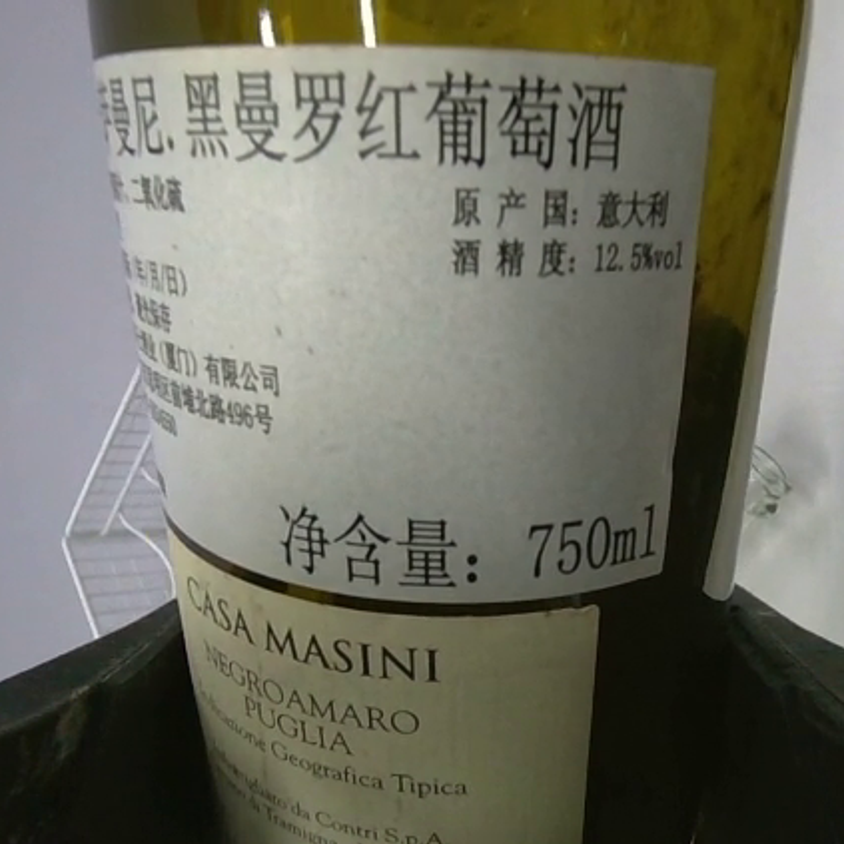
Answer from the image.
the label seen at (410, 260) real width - 52 millimetres
